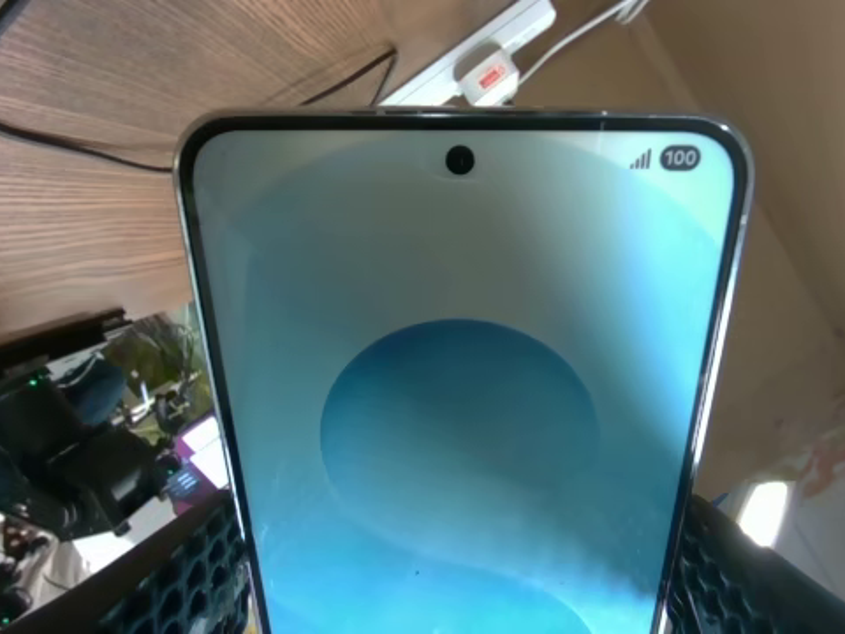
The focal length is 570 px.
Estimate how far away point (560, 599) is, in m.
0.089
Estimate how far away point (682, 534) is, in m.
0.085
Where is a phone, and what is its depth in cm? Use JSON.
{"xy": [465, 265], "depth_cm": 7.2}
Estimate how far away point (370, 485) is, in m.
0.083
